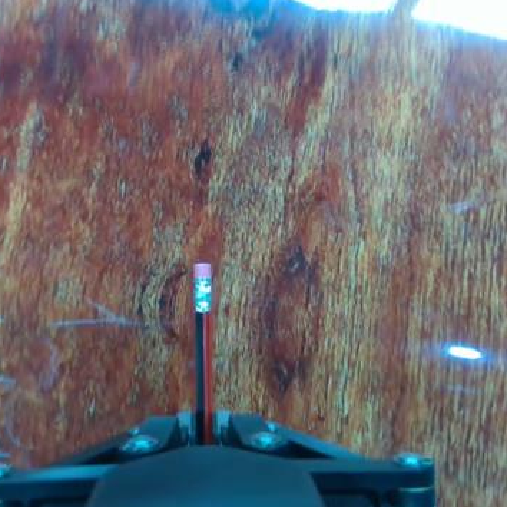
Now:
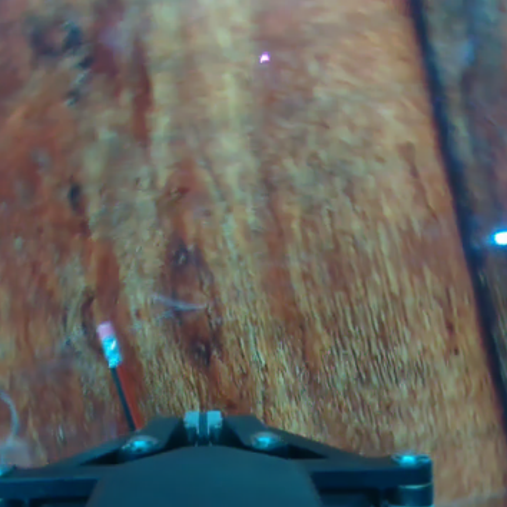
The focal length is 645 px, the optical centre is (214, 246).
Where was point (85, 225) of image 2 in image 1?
[202, 195]
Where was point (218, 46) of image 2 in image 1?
[405, 63]
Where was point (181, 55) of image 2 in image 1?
[363, 58]
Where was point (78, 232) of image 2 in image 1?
[192, 199]
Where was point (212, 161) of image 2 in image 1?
[361, 176]
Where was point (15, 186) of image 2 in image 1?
[142, 128]
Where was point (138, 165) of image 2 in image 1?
[280, 153]
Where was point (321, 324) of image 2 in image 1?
[424, 393]
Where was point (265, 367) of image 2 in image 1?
[346, 418]
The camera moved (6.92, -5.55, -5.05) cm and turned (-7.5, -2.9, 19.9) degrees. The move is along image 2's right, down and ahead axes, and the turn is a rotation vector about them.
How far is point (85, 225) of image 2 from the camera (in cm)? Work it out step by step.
Same point in image 1: (202, 195)
Lens distortion: small
Without the rotation = (202, 195) rotated by (7.5, 2.9, -19.9) degrees = (202, 112)
Shift in x = 202 - 85 = 117 px
Pixels from centre = 202 - 214 = -12 px
Depth = (focal length * move right - pixels from centre * move ahead) / shift = (645 * 6.92 - (-12) * (-5.05)) / 117 = (4463.4 - 60.6) / 117 = 4402.8 / 117 = 37.6 cm
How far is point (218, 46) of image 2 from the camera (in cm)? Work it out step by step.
Same point in image 1: (405, 63)
Lens distortion: small
Without the rotation = (405, 63) rotated by (7.5, 2.9, -19.9) degrees = (357, -99)
Shift in y = -99 - 46 = -145 px
Pixels from centre = -99 - 246 = -345 px
Depth = (focal length * move down - pixels from centre * move ahead) / shift = (645 * (-5.55) - (-345) * (-5.05)) / (-145) = (-3579.75 - 1742.25) / (-145) = -5322 / (-145) = 36.7 cm
